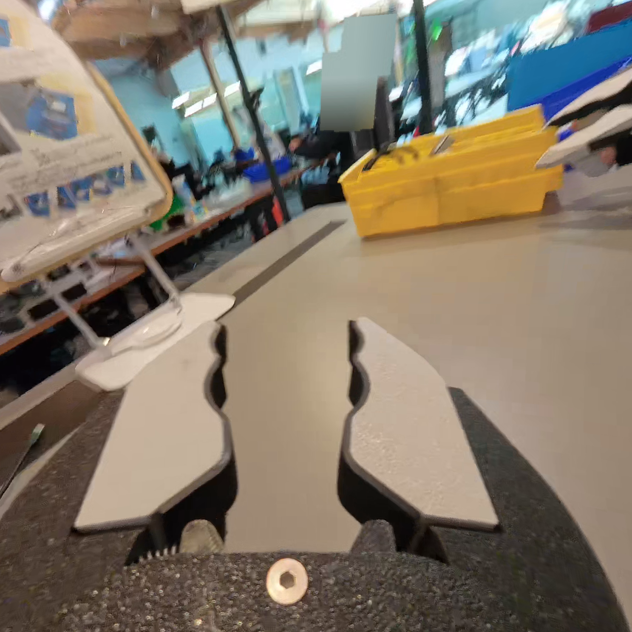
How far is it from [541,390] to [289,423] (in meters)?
0.190

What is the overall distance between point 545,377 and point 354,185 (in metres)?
0.411

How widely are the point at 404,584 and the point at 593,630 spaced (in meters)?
0.027

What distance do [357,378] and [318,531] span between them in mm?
152

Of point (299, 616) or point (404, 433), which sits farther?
point (404, 433)

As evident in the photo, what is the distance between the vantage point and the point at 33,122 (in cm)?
43.7

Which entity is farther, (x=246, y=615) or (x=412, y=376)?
(x=412, y=376)

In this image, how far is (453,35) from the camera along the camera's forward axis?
17.501 ft

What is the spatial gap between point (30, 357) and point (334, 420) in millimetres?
1672

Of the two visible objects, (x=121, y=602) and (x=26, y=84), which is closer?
(x=121, y=602)

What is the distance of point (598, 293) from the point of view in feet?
1.094

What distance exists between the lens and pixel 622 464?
0.197m

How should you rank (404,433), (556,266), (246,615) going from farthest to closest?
(556,266), (404,433), (246,615)

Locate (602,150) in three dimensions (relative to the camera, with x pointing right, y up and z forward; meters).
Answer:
(0.305, 0.171, 0.418)

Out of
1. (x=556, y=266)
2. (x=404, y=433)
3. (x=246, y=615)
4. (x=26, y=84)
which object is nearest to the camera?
(x=246, y=615)

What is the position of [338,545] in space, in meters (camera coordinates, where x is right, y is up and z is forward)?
(0.012, -0.137, 0.189)

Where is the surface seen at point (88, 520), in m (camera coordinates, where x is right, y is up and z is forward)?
(-0.041, -0.037, 0.055)

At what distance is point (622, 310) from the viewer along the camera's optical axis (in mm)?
307

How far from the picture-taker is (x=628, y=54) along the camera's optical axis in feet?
2.519

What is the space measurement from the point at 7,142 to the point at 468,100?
588.4 cm

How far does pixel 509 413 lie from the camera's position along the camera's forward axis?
24.3 centimetres

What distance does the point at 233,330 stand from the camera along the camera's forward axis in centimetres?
46.0

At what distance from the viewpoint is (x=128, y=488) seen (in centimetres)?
6.0
